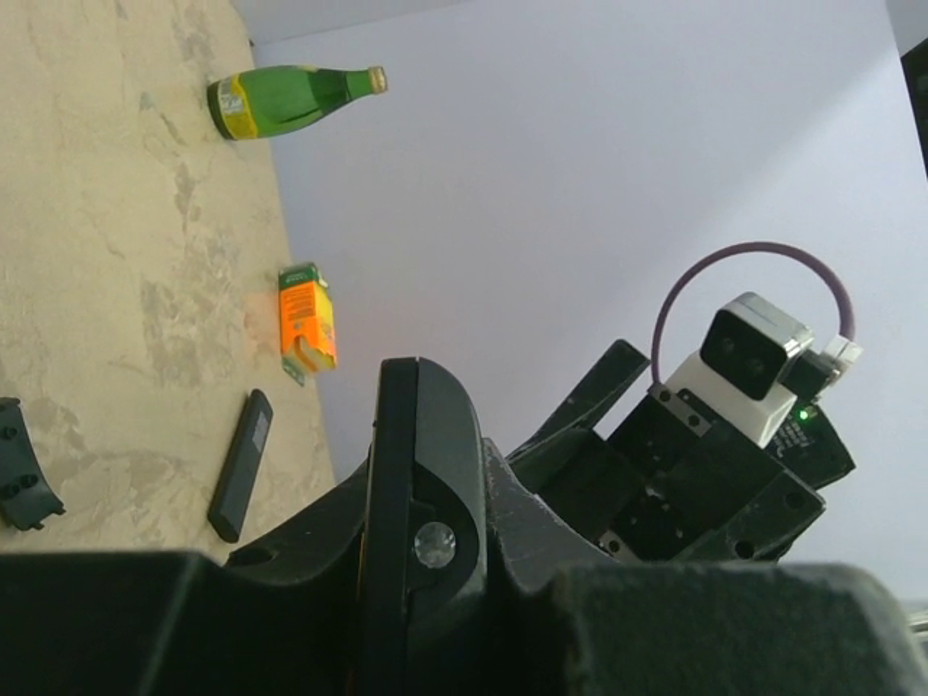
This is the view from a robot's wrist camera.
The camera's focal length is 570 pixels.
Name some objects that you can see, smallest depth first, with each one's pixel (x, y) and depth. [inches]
1. black plastic part: [26, 498]; 10.4 in
2. black plastic part: [229, 503]; 17.7 in
3. green glass bottle: [268, 102]; 23.3 in
4. orange juice carton: [306, 306]; 27.3 in

